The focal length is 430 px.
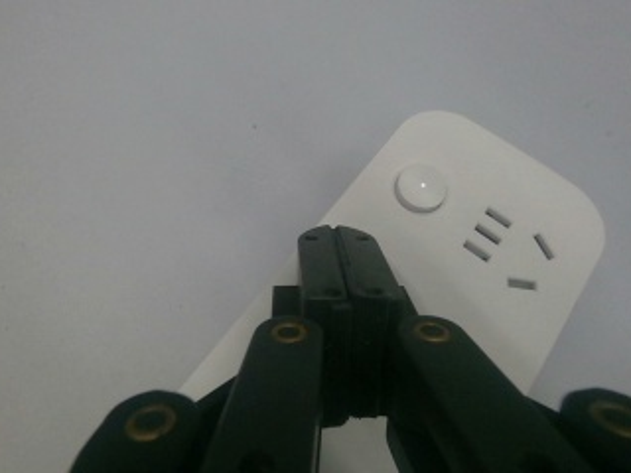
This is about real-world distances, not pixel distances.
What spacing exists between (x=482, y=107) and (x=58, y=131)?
0.170m

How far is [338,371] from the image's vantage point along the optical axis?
0.244 ft

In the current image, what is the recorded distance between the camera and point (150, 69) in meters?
0.173

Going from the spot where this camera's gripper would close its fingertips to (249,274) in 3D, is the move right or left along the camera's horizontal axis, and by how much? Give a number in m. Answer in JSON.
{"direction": "left", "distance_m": 0.023}

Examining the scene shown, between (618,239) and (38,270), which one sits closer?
(38,270)

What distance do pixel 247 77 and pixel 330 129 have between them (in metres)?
0.042

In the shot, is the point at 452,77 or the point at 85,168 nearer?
the point at 85,168

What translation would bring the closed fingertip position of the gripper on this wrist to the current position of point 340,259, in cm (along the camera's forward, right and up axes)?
(-2.5, 0.4, 0.2)

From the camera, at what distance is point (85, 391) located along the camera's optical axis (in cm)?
12.5

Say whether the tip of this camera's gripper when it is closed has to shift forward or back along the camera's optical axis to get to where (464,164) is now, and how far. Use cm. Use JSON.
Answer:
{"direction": "forward", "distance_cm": 1.9}

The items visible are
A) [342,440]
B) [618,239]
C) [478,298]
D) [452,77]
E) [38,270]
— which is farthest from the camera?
[452,77]

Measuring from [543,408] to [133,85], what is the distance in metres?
0.173

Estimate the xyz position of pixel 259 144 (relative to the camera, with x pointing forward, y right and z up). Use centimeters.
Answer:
(16.5, -2.2, 3.5)

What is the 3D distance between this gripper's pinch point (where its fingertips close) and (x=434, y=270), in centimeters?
3.2

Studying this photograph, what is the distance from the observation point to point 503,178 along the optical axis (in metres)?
0.131

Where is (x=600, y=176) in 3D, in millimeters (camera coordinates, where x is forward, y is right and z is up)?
(175, 111, 24)

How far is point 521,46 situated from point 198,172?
155 mm

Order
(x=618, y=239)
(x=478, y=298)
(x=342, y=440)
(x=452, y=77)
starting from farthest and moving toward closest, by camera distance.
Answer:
(x=452, y=77), (x=618, y=239), (x=478, y=298), (x=342, y=440)

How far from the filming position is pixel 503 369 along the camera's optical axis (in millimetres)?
110

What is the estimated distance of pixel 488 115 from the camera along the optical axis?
18.1cm

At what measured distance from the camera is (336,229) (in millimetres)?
120

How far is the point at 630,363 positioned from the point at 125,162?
0.188 meters

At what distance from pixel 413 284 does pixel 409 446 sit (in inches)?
2.10

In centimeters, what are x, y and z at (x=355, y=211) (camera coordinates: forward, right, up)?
(12.2, 1.1, 0.7)

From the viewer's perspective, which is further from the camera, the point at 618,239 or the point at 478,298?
the point at 618,239

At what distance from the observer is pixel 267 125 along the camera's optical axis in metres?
0.168

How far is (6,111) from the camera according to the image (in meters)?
0.158
